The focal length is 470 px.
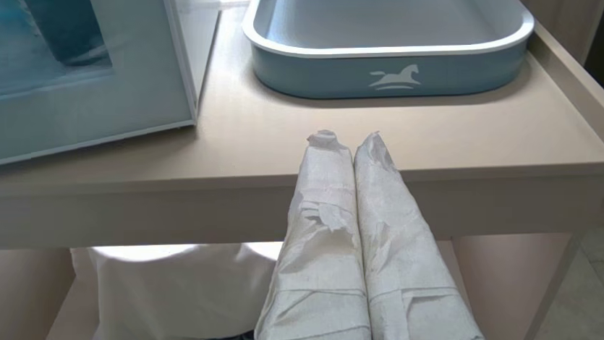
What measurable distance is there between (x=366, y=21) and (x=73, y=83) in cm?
42.6

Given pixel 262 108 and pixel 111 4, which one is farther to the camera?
pixel 262 108

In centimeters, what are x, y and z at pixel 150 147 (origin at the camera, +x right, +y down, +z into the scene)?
(-15.5, -2.3, 48.7)

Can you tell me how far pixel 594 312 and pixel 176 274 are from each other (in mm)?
1199

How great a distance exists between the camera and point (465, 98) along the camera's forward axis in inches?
20.84

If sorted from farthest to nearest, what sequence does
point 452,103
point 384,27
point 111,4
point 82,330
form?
point 82,330 → point 384,27 → point 452,103 → point 111,4

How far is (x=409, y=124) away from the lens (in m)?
0.49

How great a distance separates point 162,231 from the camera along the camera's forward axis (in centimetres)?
49.3

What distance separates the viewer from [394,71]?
518 millimetres

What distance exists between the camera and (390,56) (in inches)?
19.94

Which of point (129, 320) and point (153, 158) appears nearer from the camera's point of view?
point (153, 158)

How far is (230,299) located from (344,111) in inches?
14.81

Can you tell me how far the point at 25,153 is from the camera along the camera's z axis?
490 mm

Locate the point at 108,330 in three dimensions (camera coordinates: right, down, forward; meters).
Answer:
(-0.321, 0.267, 0.770)

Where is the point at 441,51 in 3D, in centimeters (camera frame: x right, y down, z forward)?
(14.8, -12.6, 50.2)

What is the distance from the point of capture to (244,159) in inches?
18.26

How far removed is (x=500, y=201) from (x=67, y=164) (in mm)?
434

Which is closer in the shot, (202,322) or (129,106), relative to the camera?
(129,106)

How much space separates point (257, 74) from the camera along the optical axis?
571 millimetres

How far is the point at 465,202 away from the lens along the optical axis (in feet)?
1.52

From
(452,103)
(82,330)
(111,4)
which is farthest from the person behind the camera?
(82,330)

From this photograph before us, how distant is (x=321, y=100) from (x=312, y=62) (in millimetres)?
45

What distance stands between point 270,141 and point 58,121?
213 mm
